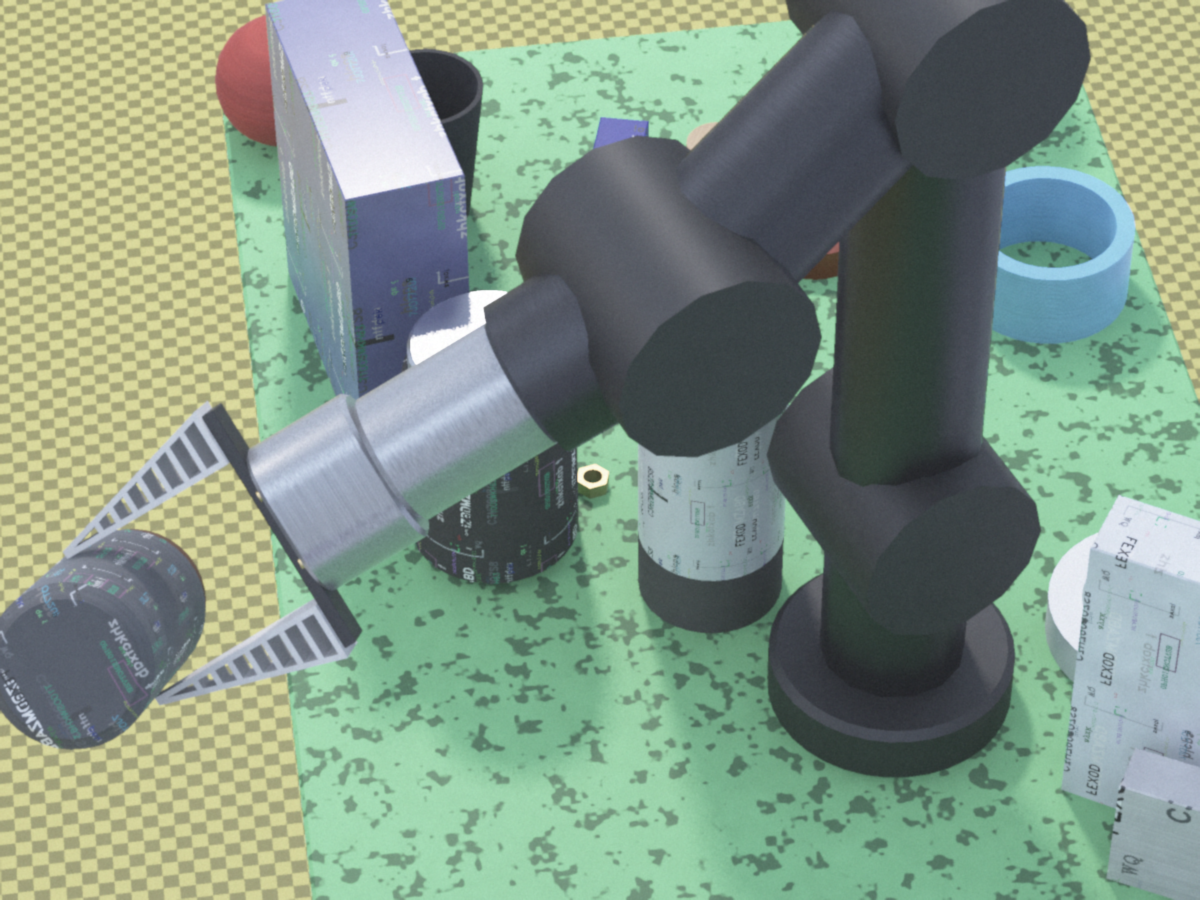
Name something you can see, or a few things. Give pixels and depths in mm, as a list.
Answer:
- nut (593, 487): 2058 mm

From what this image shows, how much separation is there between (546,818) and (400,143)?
35.5 centimetres

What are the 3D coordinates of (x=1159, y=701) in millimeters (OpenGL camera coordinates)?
(268, -121, -1841)

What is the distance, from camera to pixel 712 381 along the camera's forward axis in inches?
63.29

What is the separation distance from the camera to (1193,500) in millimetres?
2059

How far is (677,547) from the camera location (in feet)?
6.41

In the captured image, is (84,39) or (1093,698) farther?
(84,39)

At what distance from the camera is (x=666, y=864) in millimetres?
1885

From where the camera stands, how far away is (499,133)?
2.28 m

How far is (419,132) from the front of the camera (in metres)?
1.98

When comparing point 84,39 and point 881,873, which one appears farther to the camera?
point 84,39

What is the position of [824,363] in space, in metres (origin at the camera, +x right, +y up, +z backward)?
(0.125, 0.048, -2.137)

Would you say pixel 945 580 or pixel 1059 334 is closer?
pixel 945 580

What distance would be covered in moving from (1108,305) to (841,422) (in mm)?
384

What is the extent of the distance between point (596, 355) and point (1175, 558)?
0.34m

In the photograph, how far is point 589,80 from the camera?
2313mm

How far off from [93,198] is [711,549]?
148.8cm

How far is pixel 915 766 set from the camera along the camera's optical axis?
6.277 ft
